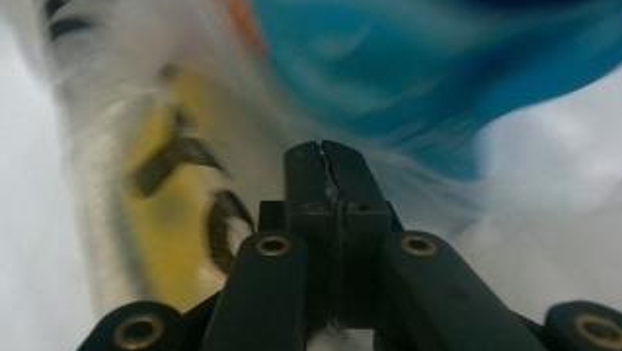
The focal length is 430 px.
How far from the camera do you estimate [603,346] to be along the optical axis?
5.6 cm

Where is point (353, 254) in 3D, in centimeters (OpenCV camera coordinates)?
(0.8, 1.5, 8.1)

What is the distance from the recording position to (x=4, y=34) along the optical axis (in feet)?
0.648

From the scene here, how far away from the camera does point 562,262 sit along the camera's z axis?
0.407ft

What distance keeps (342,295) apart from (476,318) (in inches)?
1.15

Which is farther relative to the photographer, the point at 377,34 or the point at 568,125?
the point at 568,125

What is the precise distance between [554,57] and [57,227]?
155 millimetres

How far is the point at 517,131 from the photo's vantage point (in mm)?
144

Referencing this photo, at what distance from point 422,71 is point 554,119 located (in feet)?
0.270

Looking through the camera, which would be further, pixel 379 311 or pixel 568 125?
pixel 568 125

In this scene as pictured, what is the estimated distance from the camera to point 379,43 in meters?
0.083

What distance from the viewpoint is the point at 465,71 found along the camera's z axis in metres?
0.083

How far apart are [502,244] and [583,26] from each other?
74 mm

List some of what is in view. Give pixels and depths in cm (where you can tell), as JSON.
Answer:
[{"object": "blue pouch", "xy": [476, 28], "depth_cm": 7.2}, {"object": "yellow packet", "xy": [164, 203]}]

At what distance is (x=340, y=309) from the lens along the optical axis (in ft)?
0.271

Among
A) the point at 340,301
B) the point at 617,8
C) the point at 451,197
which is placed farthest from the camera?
the point at 451,197

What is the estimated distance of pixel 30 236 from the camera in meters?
0.145

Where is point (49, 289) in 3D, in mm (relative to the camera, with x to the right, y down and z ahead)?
(-86, 38, 136)
